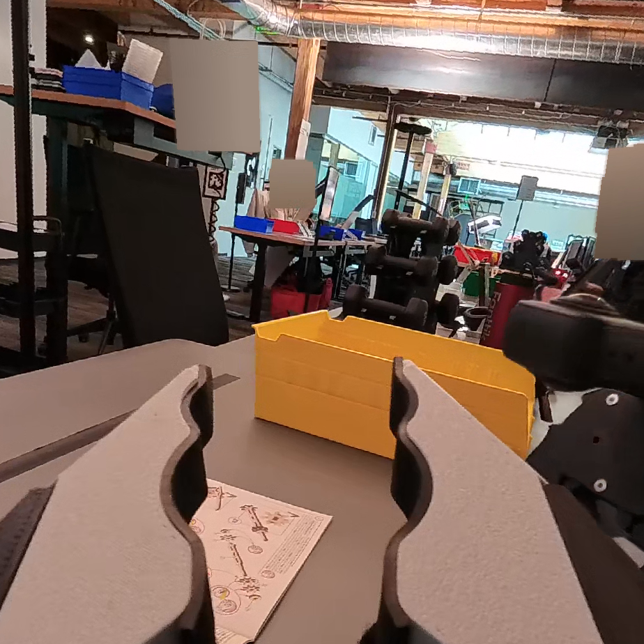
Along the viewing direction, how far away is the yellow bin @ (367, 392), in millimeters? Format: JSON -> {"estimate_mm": 552}
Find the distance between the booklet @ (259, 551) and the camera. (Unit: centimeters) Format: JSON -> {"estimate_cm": 35.4}
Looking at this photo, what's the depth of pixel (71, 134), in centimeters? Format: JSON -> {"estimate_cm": 259.5}
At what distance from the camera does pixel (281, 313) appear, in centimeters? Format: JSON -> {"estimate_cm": 500.6}
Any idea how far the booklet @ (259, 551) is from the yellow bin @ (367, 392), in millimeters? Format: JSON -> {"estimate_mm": 230}
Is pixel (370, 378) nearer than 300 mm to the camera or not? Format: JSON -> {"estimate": false}
